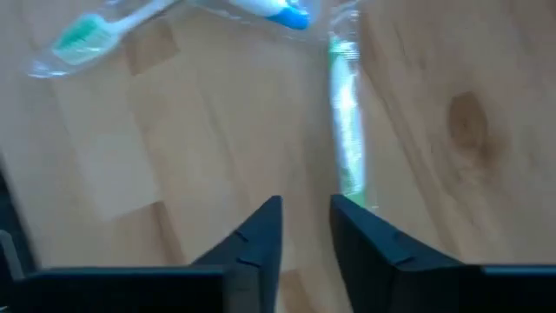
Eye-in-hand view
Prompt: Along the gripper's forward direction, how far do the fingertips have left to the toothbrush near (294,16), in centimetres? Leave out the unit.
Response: 4.1

